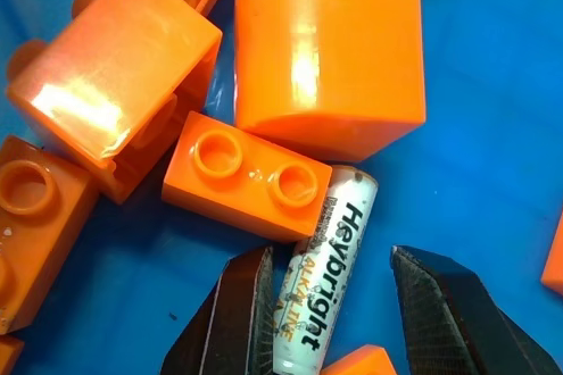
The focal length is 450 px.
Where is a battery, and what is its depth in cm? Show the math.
Location: (322, 273)
Endpoints: (289, 264), (347, 282)
Size in the image = sqrt((347 - 289)**2 + (282 - 264)**2) = 61 px
Physical size ~ 1.4 cm
Depth = focal length * physical size / size in the image = 450 * 1.4 / 61 = 10.3 cm
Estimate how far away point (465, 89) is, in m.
0.13
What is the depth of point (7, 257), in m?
0.08
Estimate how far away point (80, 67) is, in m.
0.08
